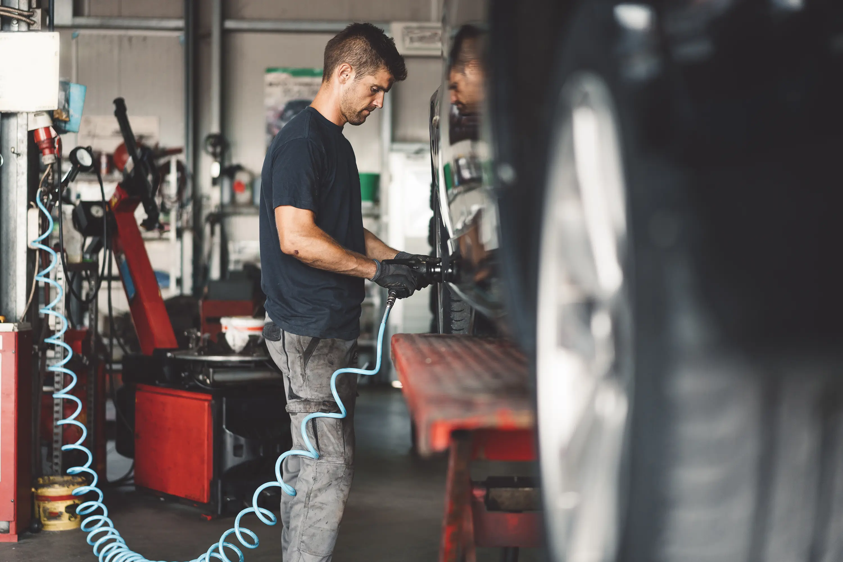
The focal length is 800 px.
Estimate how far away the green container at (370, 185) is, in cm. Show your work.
Opposite edges: (369, 172), (369, 201)
True size ≈ 29.0 cm
Size in the image = 201 - 172 = 29 px
Depth = focal length * true size / size in the image = 800 * 29.0 / 29 = 800.0 cm
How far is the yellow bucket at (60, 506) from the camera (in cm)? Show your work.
Opposite edges: (59, 475), (59, 530)
True size ≈ 22.5 cm
Size in the image = 530 - 475 = 55 px
Depth = focal length * true size / size in the image = 800 * 22.5 / 55 = 327.3 cm
